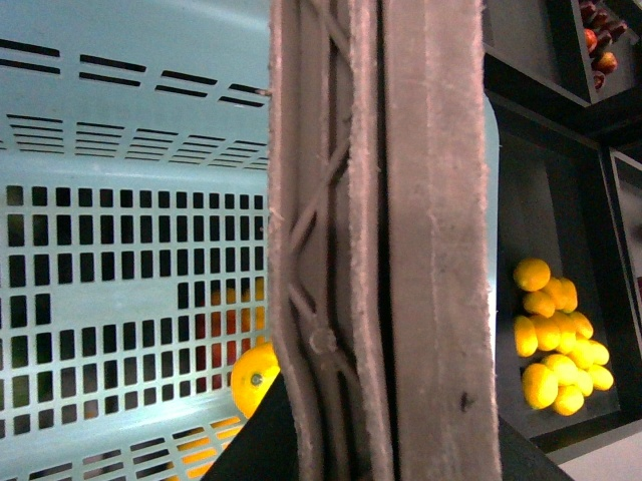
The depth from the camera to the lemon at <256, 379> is 29.9 cm.
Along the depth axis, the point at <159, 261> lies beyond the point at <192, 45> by 16.6 cm.
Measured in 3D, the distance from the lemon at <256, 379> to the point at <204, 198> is 14.8 cm.
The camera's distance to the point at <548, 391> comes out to 74.6 cm.
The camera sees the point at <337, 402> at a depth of 6.9 cm.
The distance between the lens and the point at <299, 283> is 7.4 cm.
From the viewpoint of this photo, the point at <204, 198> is 32.4 cm away.
